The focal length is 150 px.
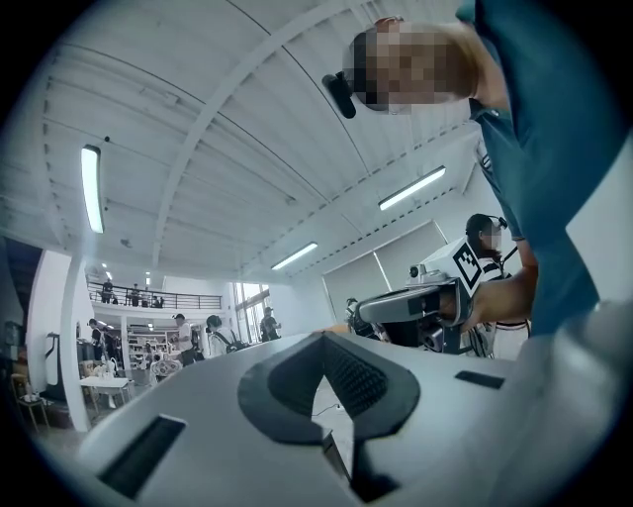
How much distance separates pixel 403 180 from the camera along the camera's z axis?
2199 mm

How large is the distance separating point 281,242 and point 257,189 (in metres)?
1.340

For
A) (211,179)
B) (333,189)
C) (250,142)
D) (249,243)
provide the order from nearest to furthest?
(250,142) → (211,179) → (333,189) → (249,243)

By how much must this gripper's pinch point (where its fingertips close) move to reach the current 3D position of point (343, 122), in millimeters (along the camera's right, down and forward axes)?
(239, -1407, 1097)

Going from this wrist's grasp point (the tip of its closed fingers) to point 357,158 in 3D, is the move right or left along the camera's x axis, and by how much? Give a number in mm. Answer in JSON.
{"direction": "right", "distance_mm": 475}

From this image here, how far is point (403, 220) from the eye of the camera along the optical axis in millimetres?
3440

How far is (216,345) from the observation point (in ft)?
4.494

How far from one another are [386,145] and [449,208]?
2.690 meters

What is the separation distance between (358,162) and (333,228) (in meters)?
1.452

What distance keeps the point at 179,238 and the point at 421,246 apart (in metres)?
4.940

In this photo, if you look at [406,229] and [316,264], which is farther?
[316,264]

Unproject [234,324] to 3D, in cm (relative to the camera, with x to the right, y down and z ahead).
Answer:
(-391.3, 317.2, 607.2)

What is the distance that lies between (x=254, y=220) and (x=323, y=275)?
283.0 cm

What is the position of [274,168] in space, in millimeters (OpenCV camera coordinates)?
(-503, -982, 1510)

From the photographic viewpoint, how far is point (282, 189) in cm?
180.9

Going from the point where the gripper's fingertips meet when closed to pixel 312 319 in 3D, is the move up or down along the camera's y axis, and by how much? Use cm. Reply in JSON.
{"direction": "down", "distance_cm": 186.9}

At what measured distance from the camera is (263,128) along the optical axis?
3.538 ft

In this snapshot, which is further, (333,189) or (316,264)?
(316,264)

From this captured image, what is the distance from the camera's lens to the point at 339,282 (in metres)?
4.243

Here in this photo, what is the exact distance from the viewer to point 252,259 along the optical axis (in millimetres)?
3222

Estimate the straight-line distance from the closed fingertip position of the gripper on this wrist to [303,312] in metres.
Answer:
4.788

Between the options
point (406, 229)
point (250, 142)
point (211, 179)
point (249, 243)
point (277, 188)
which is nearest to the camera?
point (250, 142)

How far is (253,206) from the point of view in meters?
1.903

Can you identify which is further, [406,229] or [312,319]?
[312,319]

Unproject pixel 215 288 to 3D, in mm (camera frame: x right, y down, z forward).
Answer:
(-5496, 1724, 6897)

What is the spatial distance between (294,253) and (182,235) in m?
1.911

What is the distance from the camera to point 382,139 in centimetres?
145.2
